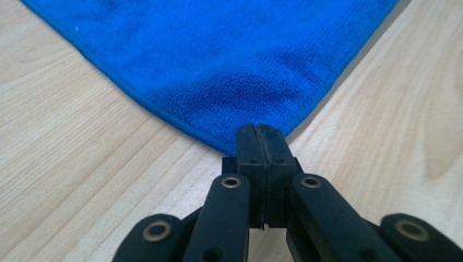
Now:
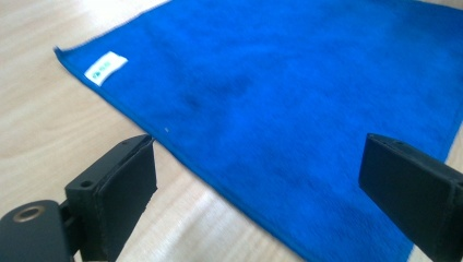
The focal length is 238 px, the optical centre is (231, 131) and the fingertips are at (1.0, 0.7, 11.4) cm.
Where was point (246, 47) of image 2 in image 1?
out of view
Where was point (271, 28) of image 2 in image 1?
out of view
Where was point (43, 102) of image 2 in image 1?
[16, 35]
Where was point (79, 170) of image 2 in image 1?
[53, 102]
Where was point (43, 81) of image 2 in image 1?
[16, 14]
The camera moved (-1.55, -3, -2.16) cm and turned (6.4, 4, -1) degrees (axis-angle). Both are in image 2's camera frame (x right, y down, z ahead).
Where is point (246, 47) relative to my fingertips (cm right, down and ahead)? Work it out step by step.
Match in image 1: out of view, so can't triangulate
Depth ≈ 22.6 cm
Right of the camera = (x - centre x) · depth / focal length = (246 - 231) · 22.6 / 238 = 1.4 cm
Down from the camera = (y - centre y) · depth / focal length = (47 - 131) · 22.6 / 238 = -8.0 cm
Offset = (right, down, depth) - fingertips = (1.4, -8.0, 22.6) - (1.0, 0.7, 11.4) = (0.4, -8.7, 11.2) cm
Between the fingers? no
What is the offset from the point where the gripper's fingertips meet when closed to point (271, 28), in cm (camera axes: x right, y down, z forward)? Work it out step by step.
Match in image 1: out of view, so can't triangulate
Depth ≈ 24.4 cm
Right of the camera = (x - centre x) · depth / focal length = (271 - 231) · 24.4 / 238 = 4.1 cm
Down from the camera = (y - centre y) · depth / focal length = (28 - 131) · 24.4 / 238 = -10.6 cm
Offset = (right, down, depth) - fingertips = (4.1, -10.6, 24.4) - (1.0, 0.7, 11.4) = (3.1, -11.3, 13.0) cm
Between the fingers? no
